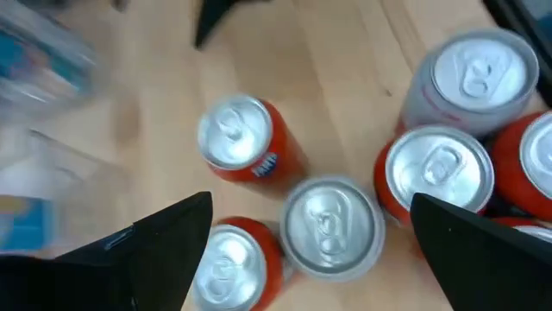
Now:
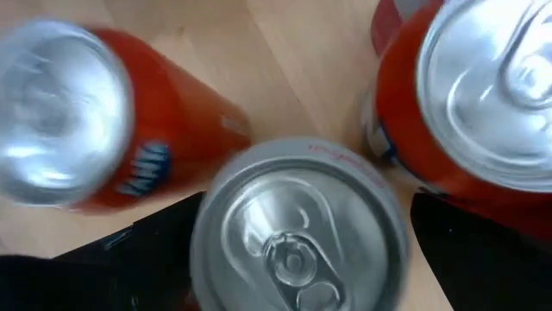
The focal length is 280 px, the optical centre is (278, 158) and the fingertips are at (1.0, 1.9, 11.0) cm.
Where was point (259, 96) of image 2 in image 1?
[318, 148]
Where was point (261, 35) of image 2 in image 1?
[327, 112]
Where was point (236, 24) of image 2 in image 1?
[312, 103]
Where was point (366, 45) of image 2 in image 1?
[392, 132]
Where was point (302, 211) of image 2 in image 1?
[338, 204]
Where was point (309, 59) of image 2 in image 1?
[356, 133]
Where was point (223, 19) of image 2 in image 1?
[304, 97]
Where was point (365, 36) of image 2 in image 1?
[393, 128]
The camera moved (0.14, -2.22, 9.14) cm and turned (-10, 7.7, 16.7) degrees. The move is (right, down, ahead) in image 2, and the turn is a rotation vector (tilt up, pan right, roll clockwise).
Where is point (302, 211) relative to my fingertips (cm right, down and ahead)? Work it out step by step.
In image 1: (338, 204)
Lens distortion: small
Without the rotation = (338, 204) rotated by (10, -7.7, -16.7) degrees = (303, 142)
Shift in y = 142 - 211 = -69 px
Pixels from centre = 142 - 158 = -16 px
Depth = (focal length * move down - pixels from centre * move ahead) / shift = (280 * (-2.22) - (-16) * 9.14) / (-69) = (-621.6 - (-146.24)) / (-69) = -475.36 / (-69) = 6.9 cm
Right of the camera = (x - centre x) * depth / focal length = (302 - 278) * 6.9 / 280 = 0.6 cm
Down from the camera = (y - centre y) * depth / focal length = (211 - 158) * 6.9 / 280 = 1.3 cm
Offset = (right, down, depth) - fingertips = (0.6, 1.3, 6.9) - (1.0, 1.9, 11.0) = (-0.4, -0.6, -4.1) cm
Is that point where the fingertips would close? no
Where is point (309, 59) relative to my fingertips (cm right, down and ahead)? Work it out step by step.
In image 1: (356, 133)
Lens distortion: small
Without the rotation = (356, 133) rotated by (10, -7.7, -16.7) degrees = (302, 68)
Shift in y = 68 - 59 = 9 px, too small to triangulate
Depth ~ 18.5 cm
Right of the camera = (x - centre x) * depth / focal length = (309 - 278) * 18.5 / 280 = 2.0 cm
Down from the camera = (y - centre y) * depth / focal length = (59 - 158) * 18.5 / 280 = -6.5 cm
Offset = (right, down, depth) - fingertips = (2.0, -6.5, 18.5) - (1.0, 1.9, 11.0) = (1.0, -8.4, 7.5) cm
Is that point where the fingertips would close? no
